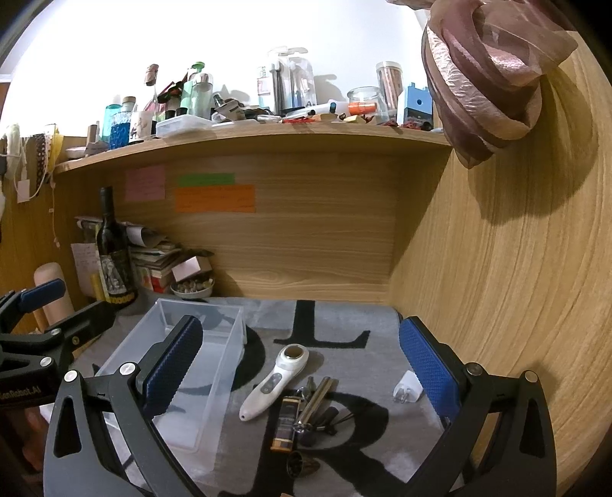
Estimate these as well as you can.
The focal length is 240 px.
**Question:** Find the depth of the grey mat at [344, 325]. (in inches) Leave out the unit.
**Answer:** 17.4

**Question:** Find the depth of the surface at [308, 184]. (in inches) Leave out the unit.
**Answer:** 19.0

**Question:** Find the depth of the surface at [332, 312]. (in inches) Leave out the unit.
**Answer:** 18.6

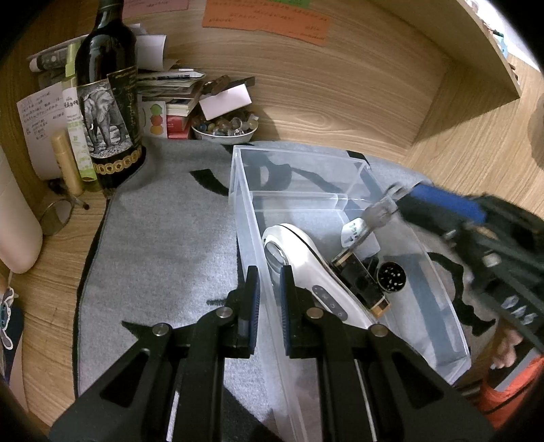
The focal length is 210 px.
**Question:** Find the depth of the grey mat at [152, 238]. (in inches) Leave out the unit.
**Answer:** 7.3

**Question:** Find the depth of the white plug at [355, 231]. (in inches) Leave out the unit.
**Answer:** 8.1

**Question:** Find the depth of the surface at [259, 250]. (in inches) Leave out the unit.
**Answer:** 4.8

